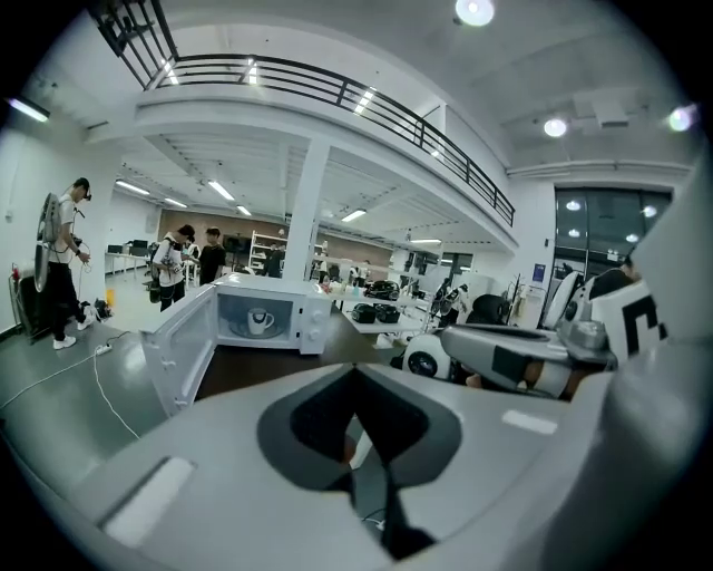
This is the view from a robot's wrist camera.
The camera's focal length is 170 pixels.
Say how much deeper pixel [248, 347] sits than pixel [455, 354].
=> about 0.44 metres
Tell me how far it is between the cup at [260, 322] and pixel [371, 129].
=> about 2.08 metres
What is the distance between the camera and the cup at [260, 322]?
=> about 0.59 metres
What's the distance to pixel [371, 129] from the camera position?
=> about 1.43 metres
